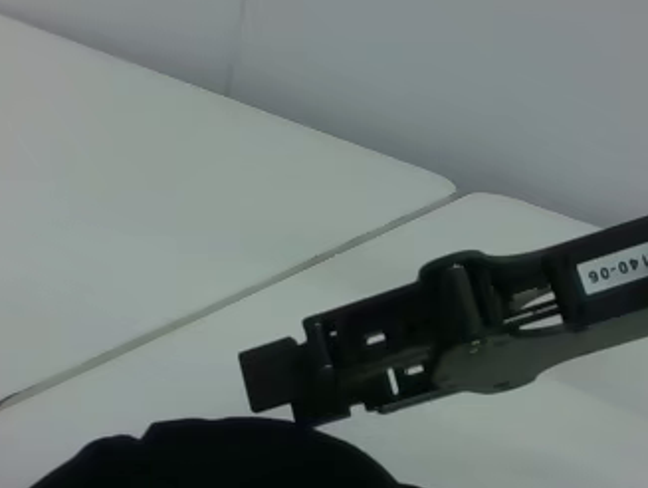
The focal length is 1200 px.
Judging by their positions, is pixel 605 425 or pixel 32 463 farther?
pixel 605 425

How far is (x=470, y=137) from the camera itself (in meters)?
0.886

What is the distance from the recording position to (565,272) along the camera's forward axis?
0.366m

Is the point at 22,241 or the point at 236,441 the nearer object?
the point at 236,441

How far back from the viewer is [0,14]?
102.7 centimetres

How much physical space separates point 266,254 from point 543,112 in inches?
11.35

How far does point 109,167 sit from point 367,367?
1.279 ft

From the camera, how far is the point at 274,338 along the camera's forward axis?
0.565 metres

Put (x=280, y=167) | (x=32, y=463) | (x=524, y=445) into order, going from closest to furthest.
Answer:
1. (x=32, y=463)
2. (x=524, y=445)
3. (x=280, y=167)

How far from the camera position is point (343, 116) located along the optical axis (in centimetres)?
92.3

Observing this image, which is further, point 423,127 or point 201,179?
point 423,127

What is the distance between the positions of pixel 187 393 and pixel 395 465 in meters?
0.090

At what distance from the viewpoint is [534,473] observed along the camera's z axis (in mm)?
501

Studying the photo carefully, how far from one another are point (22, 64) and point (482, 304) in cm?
61.8

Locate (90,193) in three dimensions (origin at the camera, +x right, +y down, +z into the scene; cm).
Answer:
(-13.4, -2.9, 68.6)

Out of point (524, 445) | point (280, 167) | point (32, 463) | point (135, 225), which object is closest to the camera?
point (32, 463)

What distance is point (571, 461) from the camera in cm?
51.7

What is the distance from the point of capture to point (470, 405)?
54.4 centimetres

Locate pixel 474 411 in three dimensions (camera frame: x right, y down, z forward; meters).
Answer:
(0.067, 0.075, 0.541)

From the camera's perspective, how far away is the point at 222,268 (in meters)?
0.627

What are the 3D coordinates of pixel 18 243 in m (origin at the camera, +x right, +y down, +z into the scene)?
(-0.154, -0.001, 0.599)

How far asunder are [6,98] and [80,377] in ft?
1.257

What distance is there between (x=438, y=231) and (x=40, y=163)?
0.248m
